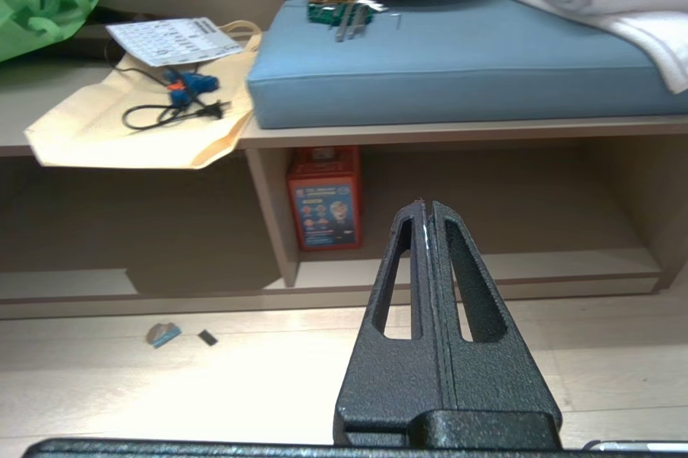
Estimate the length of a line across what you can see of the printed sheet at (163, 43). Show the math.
True span ≈ 21.5 cm
Opposite edges: (121, 47), (231, 38)
Span in pixels = √((231 − 121)² + (47 − 38)²) = 110 px
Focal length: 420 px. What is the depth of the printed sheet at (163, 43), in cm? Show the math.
Distance from the camera = focal length × true span / span in pixels = 420 × 21.5 / 110 = 82.1 cm
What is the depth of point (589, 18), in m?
0.660
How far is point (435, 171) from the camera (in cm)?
112.9
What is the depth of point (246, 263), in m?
0.910
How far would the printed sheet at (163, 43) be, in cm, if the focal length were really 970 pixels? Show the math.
Distance from the camera = focal length × true span / span in pixels = 970 × 21.5 / 110 = 189.6 cm
